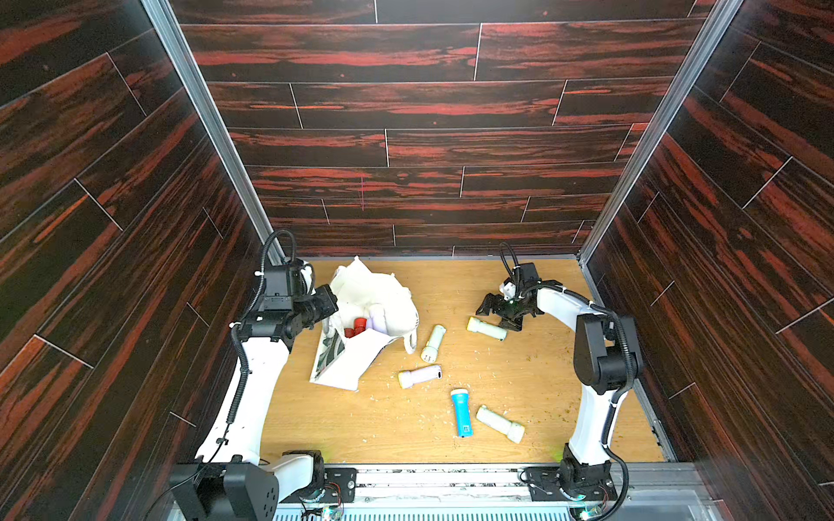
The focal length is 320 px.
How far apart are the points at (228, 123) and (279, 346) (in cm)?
71.5
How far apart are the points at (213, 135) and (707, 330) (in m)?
1.317
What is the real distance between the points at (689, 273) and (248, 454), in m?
0.976
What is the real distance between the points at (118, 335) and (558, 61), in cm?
109.0
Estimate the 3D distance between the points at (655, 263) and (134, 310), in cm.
124.0
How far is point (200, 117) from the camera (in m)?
0.820
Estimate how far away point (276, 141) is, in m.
0.896
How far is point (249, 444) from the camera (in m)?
0.409
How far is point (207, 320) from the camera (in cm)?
85.0
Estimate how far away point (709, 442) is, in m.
0.733
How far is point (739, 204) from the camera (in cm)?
64.7
